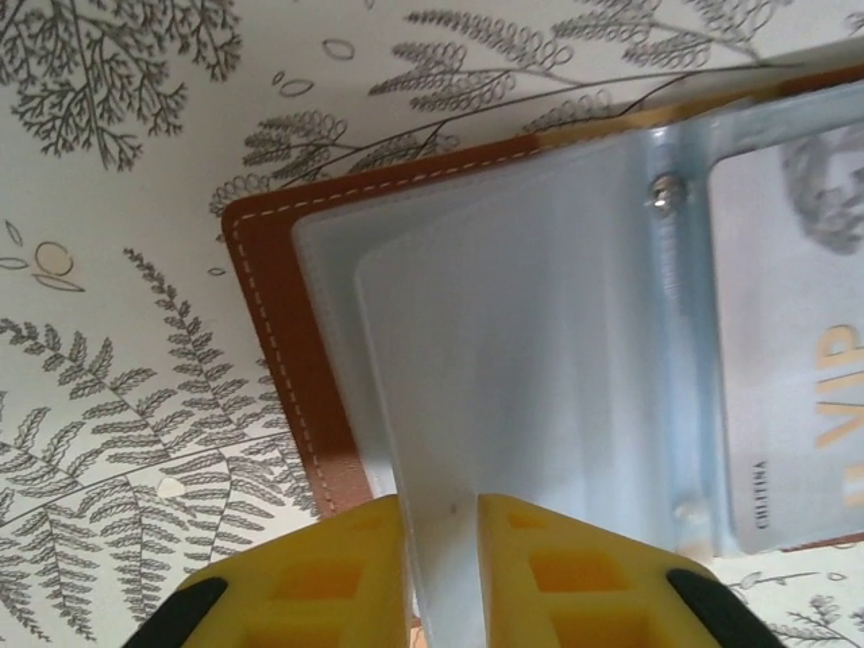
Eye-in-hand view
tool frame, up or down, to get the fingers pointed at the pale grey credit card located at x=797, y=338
up
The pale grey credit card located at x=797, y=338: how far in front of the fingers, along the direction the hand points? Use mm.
19
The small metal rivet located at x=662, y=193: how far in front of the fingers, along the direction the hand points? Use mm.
27
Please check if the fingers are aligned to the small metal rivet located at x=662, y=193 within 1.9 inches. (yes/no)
No.
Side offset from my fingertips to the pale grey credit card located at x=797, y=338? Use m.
right: 0.067
